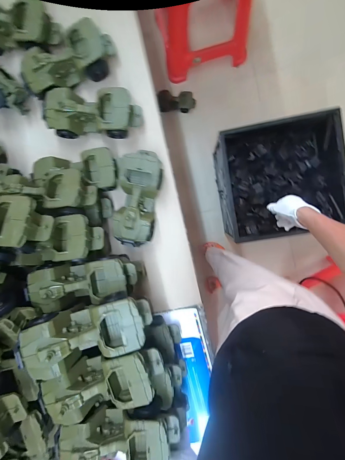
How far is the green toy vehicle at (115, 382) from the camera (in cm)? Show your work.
Endpoints: (42, 398), (169, 374)
Actual size ≈ 20.4 cm
Apparent size = √((169 − 42)² + (398 − 374)²) = 129 px
Focal length ≈ 230 px
Distance = focal length × actual size / apparent size = 230 × 20.4 / 129 = 36.4 cm
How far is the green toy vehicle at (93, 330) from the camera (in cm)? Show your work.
Endpoints: (21, 358), (151, 314)
Actual size ≈ 21.0 cm
Apparent size = √((151 − 21)² + (358 − 314)²) = 137 px
Distance = focal length × actual size / apparent size = 230 × 21.0 / 137 = 35.3 cm
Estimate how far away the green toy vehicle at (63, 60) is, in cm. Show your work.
Endpoints: (27, 87), (111, 38)
Actual size ≈ 20.1 cm
Apparent size = √((111 − 27)² + (87 − 38)²) = 97 px
Distance = focal length × actual size / apparent size = 230 × 20.1 / 97 = 47.7 cm
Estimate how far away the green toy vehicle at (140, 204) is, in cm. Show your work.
Endpoints: (142, 150), (133, 246)
Actual size ≈ 20.3 cm
Apparent size = √((142 − 133)² + (246 − 150)²) = 96 px
Distance = focal length × actual size / apparent size = 230 × 20.3 / 96 = 48.6 cm
